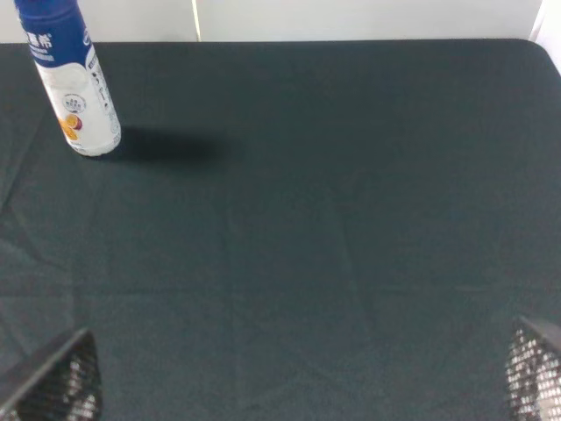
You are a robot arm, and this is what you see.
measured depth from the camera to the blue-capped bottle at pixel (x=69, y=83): 17.5 inches.
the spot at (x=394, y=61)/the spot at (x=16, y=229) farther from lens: The spot at (x=394, y=61).
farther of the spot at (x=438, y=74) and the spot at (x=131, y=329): The spot at (x=438, y=74).
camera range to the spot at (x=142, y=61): 24.4 inches.
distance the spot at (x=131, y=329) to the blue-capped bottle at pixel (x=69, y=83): 8.2 inches.
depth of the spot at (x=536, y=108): 22.6 inches.
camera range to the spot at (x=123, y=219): 18.3 inches.
